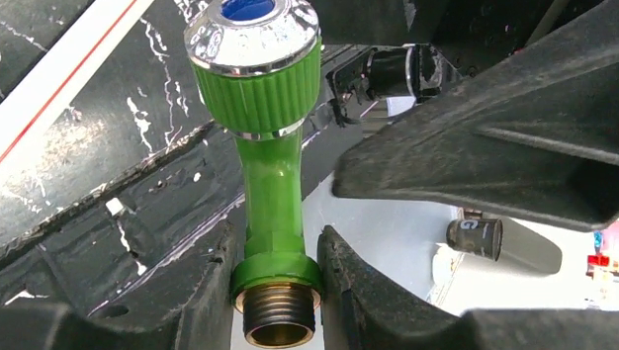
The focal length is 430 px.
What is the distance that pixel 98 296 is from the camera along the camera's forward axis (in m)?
0.277

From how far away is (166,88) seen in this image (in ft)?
1.024

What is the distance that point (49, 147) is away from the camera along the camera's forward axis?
9.65 inches

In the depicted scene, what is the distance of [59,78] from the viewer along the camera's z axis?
0.734 ft

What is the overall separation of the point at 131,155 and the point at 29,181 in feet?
0.225

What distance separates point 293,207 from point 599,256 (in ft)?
11.103

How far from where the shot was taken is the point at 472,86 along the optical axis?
9.8 centimetres

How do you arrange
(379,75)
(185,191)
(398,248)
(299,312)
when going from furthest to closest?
1. (398,248)
2. (379,75)
3. (185,191)
4. (299,312)

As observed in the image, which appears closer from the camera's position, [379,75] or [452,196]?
[452,196]

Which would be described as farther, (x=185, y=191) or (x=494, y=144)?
(x=185, y=191)

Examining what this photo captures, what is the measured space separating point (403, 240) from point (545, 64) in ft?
2.125

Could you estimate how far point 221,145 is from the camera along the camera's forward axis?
1.196ft

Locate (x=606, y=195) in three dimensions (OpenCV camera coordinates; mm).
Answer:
(82, 6, 122)

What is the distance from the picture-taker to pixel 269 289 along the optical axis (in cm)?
11.6

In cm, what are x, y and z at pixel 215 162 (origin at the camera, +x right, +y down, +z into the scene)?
(-8.0, -1.0, 35.9)

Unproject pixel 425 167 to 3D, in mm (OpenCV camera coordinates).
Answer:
(28, -2, 107)

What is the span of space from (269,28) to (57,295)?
23.4 centimetres

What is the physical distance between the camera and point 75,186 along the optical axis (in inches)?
10.23

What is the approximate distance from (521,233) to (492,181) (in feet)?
10.357

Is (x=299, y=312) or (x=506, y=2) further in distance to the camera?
(x=506, y=2)

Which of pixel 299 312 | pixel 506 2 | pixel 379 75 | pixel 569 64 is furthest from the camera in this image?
pixel 379 75

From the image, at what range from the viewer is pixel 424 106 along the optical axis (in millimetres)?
101

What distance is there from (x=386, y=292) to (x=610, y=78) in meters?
0.075
